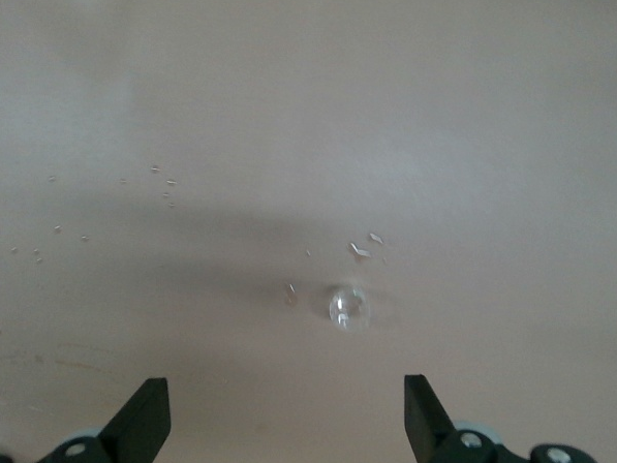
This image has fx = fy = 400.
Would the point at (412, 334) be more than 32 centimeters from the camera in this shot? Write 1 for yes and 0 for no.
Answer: 1
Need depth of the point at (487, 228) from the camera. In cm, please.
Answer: roughly 53.4 centimeters
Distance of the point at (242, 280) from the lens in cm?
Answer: roughly 56.5 centimeters
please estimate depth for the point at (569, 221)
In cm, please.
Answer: roughly 52.6 centimeters
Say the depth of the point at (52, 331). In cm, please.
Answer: roughly 59.2 centimeters
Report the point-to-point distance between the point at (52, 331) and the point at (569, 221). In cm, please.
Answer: roughly 75.0 centimeters
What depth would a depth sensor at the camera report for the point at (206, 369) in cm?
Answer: roughly 58.0 centimeters
